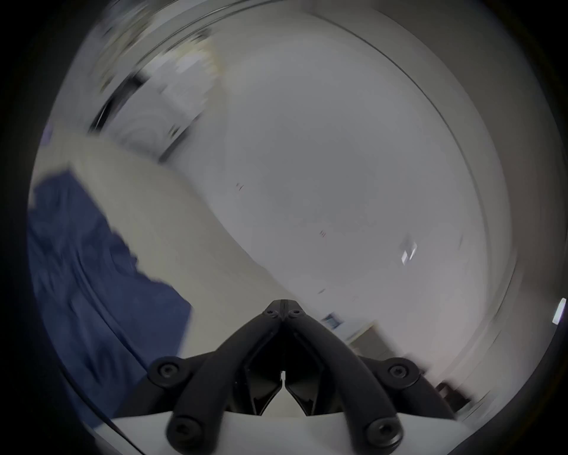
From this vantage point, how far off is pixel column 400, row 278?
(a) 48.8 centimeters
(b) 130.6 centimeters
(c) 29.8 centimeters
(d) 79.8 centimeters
(b)
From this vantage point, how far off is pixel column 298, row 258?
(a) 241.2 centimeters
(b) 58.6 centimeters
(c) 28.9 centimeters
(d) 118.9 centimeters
(d)
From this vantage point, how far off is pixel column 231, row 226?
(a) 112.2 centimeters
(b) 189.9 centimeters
(a)
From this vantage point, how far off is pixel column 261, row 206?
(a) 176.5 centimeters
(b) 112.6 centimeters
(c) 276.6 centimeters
(b)
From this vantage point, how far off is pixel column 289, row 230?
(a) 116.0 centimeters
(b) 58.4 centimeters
(a)
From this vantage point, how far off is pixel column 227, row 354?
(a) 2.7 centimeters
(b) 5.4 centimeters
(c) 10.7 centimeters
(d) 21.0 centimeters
(b)
